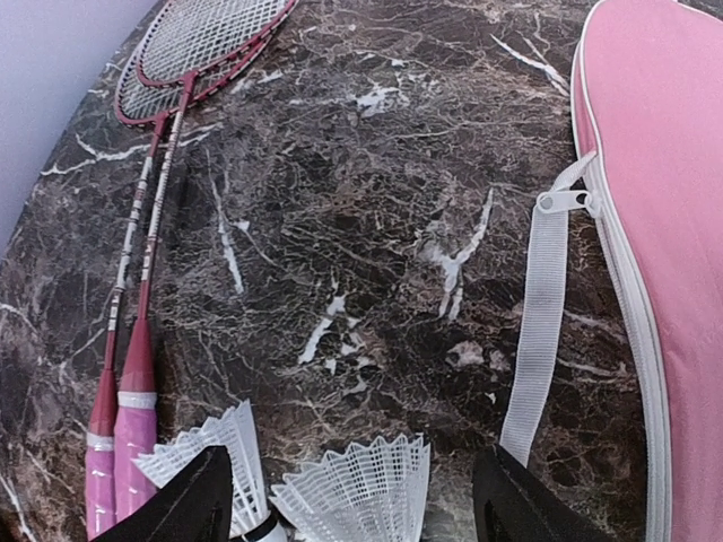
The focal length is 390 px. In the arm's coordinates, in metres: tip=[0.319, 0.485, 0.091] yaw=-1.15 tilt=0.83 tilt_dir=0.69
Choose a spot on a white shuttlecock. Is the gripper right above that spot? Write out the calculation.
White shuttlecock: at (359, 489)
Where the gripper would land: (394, 445)
Offset right in the image ~ -0.012 m
Offset up in the image ~ -0.018 m
Image right, in the arm's axes = (cos(yaw), sin(yaw)) = (cos(-1.15), sin(-1.15)) = (0.408, -0.913)
Image up, in the arm's axes = (-sin(yaw), cos(yaw)) = (0.913, 0.408)
Move = offset right * image right + offset up * image up = -0.012 * (0.408, -0.913) + (-0.018) * (0.913, 0.408) = (-0.021, 0.004) m
Target = tip + move = (0.319, 0.485) + (-0.021, 0.004) = (0.298, 0.489) m
Distance to move = sqrt((-0.021)**2 + 0.004**2) = 0.021 m
Lined up (within 0.02 m)? 0.021 >= 0.02, so no
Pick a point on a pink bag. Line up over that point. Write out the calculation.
Pink bag: at (667, 226)
Where the gripper would land: (394, 445)
Offset right in the image ~ 0.133 m
Offset up in the image ~ 0.082 m
Image right, in the arm's axes = (cos(yaw), sin(yaw)) = (cos(-1.15), sin(-1.15)) = (0.408, -0.913)
Image up, in the arm's axes = (-sin(yaw), cos(yaw)) = (0.913, 0.408)
Move = offset right * image right + offset up * image up = 0.133 * (0.408, -0.913) + 0.082 * (0.913, 0.408) = (0.129, -0.088) m
Target = tip + move = (0.319, 0.485) + (0.129, -0.088) = (0.448, 0.397) m
Distance to move = sqrt(0.129**2 + (-0.088)**2) = 0.156 m
Lined up already (within 0.02 m)? 0.156 >= 0.02, so no
